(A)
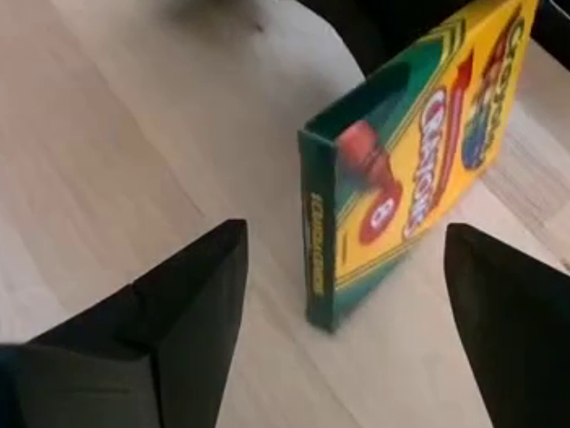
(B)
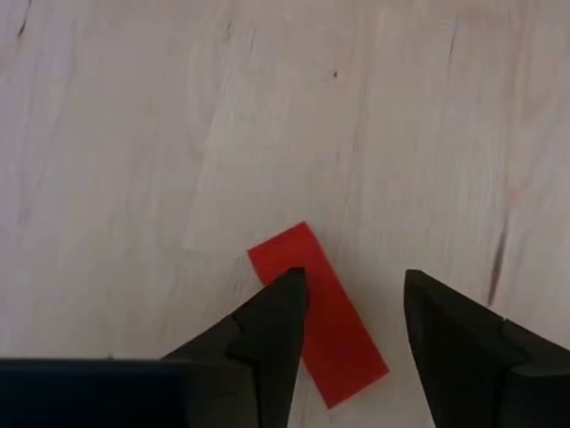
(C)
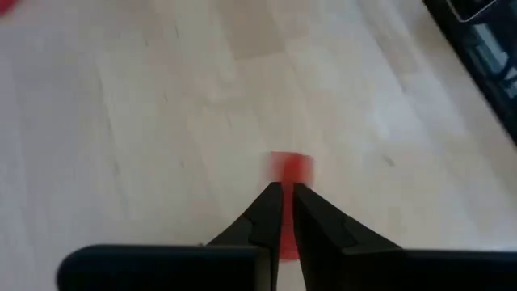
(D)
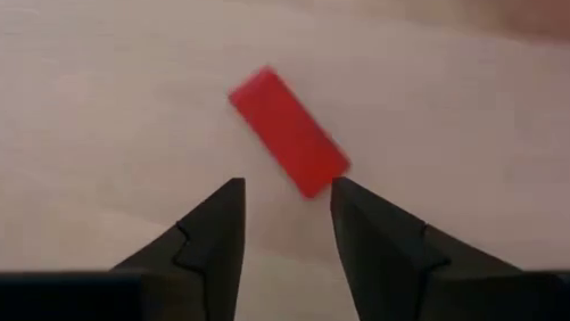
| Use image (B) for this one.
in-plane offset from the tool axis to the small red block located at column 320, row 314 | Left 0.9 cm and down 0.7 cm |
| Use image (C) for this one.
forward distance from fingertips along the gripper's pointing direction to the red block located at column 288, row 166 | 7.0 cm |
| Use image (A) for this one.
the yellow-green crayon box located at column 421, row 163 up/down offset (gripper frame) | Up 0.4 cm |
